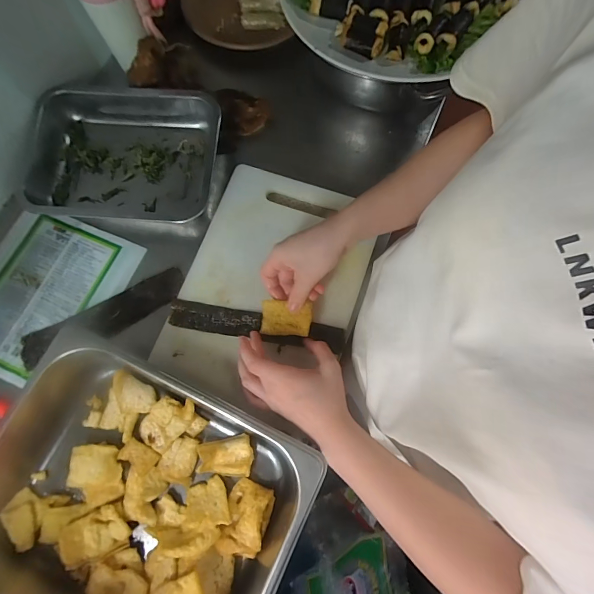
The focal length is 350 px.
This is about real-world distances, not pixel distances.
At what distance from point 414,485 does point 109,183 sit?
0.531 metres

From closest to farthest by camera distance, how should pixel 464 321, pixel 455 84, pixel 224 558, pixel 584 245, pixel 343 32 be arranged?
pixel 584 245, pixel 464 321, pixel 455 84, pixel 224 558, pixel 343 32

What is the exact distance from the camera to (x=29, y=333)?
17.70 inches

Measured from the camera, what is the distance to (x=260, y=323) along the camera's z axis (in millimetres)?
434

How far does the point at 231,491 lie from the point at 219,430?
67 mm

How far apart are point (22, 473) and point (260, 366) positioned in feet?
0.997

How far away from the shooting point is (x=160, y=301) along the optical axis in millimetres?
461

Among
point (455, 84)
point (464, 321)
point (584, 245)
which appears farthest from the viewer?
point (455, 84)

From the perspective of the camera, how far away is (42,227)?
0.487 meters

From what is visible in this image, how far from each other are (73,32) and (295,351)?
589mm

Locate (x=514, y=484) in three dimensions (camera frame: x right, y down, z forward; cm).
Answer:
(10.7, 9.2, 17.3)

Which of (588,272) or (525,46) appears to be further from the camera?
(525,46)

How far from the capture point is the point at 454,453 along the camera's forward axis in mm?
218

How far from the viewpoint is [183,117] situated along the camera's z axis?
0.501 metres

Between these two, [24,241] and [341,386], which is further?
[24,241]

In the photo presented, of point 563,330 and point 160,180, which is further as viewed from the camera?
point 160,180

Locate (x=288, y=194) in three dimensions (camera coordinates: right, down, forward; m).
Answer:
(-0.012, -0.141, 0.488)

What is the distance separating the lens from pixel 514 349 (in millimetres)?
192

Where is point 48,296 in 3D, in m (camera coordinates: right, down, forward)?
(-0.326, 0.000, 0.463)

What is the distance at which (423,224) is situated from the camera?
24.2 cm

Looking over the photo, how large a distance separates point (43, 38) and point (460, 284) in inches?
26.86

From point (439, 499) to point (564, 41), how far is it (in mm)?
341

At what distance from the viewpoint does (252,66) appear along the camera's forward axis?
22.04 inches
